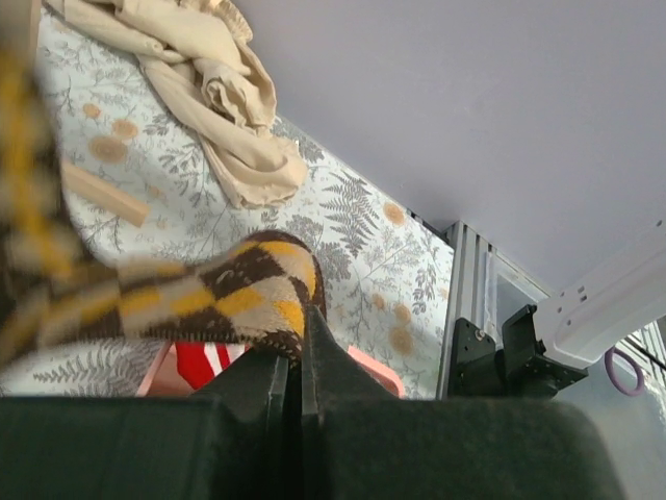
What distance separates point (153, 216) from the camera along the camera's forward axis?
0.453 m

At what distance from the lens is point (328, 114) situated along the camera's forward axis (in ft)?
2.352

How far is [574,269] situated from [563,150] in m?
0.240

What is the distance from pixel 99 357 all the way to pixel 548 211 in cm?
69.3

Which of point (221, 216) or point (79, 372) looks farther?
point (221, 216)

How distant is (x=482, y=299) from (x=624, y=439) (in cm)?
32.9

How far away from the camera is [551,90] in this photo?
631 millimetres

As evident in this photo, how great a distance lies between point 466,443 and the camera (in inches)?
1.26

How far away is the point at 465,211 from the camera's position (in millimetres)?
789

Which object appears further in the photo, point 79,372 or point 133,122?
point 133,122

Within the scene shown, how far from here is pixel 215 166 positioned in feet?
1.732

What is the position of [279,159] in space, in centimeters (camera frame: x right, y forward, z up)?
(-6.5, 53.6, 10.8)

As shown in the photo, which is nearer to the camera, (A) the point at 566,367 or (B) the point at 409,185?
(A) the point at 566,367

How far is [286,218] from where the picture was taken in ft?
1.845

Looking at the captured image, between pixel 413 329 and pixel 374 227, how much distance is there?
15.8 cm

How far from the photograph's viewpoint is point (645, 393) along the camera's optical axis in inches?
33.71

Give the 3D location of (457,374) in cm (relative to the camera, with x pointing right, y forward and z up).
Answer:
(15.5, 57.0, -15.6)

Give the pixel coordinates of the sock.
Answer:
[173, 297]
